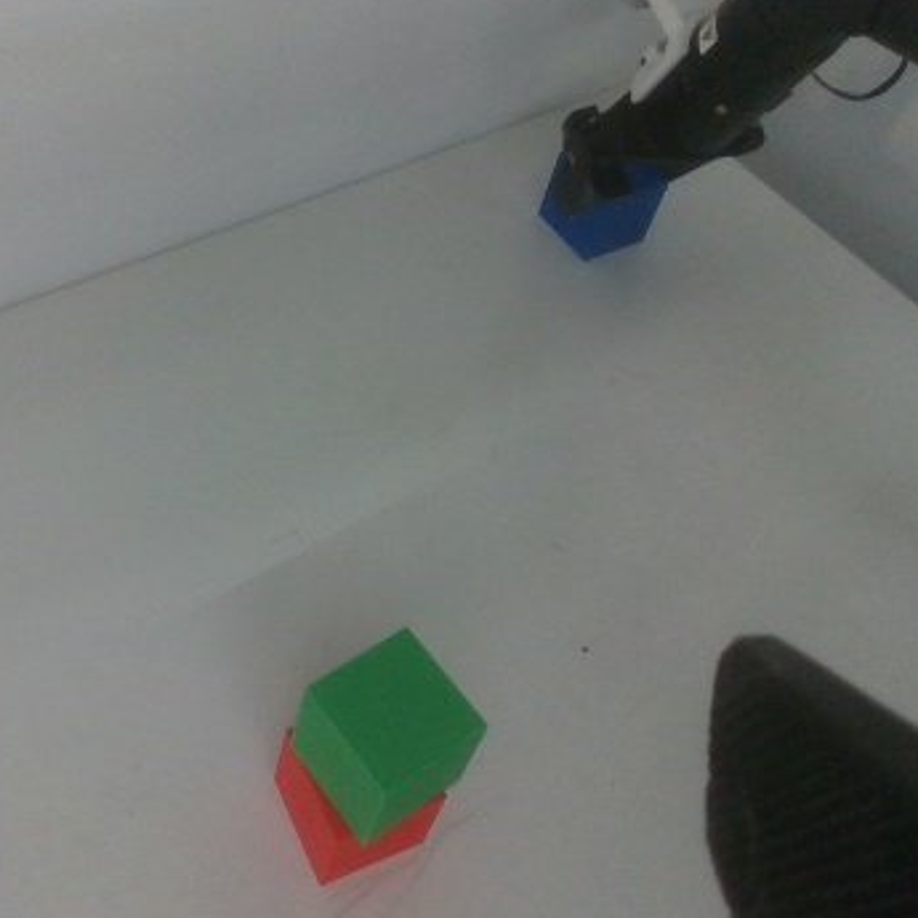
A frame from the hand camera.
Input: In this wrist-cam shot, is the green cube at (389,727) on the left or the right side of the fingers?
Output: Right, that's it.
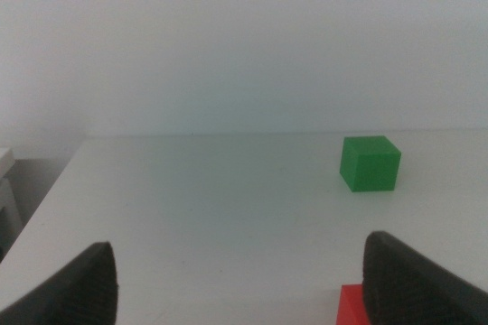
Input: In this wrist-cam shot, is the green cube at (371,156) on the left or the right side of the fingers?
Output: Right, that's it.
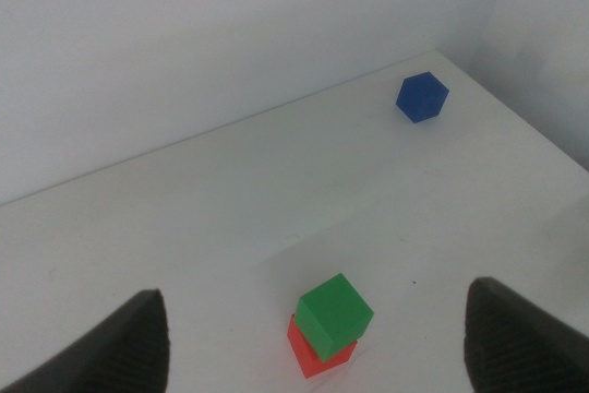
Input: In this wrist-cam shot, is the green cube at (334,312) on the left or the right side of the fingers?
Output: Right, that's it.
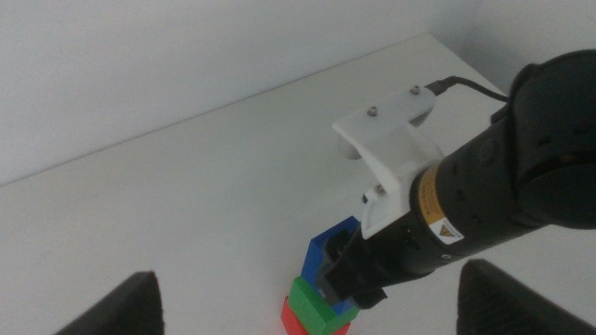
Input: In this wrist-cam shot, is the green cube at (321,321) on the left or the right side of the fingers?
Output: Right, that's it.
